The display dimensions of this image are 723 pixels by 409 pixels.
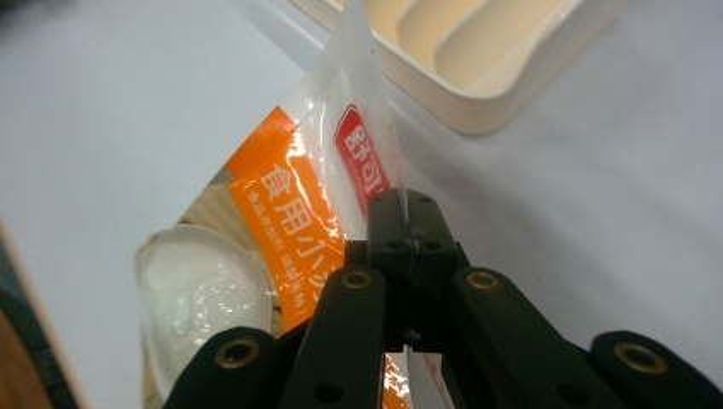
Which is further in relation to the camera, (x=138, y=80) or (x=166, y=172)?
(x=138, y=80)

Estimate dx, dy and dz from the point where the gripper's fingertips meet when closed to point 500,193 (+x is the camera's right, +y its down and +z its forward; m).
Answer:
(0.067, -0.012, 0.088)

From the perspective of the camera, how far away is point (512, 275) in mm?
185

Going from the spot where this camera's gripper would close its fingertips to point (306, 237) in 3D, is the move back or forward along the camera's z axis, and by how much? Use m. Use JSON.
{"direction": "forward", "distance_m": 0.064}

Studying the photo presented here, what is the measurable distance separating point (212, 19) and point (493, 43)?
0.685ft

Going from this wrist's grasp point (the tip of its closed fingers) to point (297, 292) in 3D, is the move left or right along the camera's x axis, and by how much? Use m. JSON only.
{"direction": "left", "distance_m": 0.040}

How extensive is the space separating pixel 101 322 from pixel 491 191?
23.6cm

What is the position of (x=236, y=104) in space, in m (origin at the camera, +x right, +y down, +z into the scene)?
(-0.085, -0.067, 0.251)

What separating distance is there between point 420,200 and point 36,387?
0.801 ft

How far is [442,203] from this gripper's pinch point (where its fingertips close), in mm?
99

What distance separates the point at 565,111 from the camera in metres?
0.209

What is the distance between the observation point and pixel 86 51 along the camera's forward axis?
0.296 metres

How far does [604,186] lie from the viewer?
0.192 meters

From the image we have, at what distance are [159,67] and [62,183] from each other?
10.7 cm

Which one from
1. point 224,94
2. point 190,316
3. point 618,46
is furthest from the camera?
point 224,94

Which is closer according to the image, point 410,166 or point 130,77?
point 410,166

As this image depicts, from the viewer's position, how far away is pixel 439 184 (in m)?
0.207

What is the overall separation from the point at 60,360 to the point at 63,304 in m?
0.032

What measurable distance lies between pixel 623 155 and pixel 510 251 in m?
0.080

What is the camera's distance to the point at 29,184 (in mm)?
260

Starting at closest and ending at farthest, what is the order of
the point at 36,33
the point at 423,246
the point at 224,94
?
the point at 423,246 → the point at 224,94 → the point at 36,33

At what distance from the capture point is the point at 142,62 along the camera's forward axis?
11.05 inches

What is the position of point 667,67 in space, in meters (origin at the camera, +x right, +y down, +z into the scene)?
(0.172, -0.077, 0.206)

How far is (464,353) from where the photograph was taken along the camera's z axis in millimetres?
68

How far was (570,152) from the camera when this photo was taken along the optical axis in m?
0.200

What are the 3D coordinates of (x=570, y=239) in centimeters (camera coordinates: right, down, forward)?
(10.6, 1.8, 18.6)

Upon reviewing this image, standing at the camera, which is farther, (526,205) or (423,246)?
(526,205)
